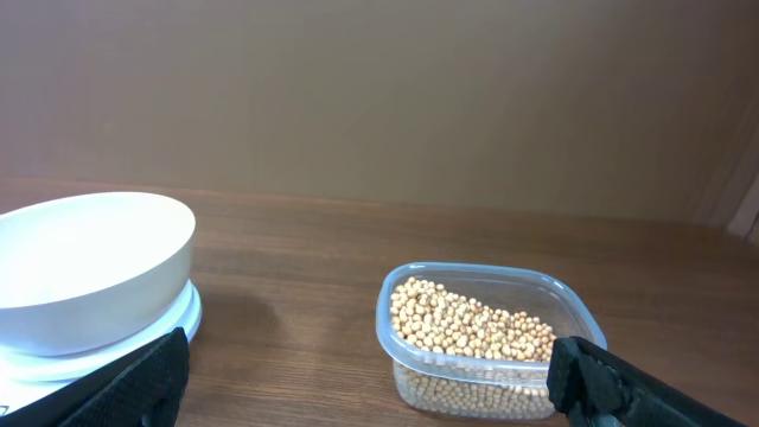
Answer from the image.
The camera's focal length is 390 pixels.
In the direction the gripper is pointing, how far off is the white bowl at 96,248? 24.1cm
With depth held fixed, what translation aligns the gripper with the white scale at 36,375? left 23.2cm / down 13.7cm
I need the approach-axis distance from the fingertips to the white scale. 11.7cm
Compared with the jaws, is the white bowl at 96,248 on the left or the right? left
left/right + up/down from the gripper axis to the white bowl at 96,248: left 26.7cm / down 11.0cm
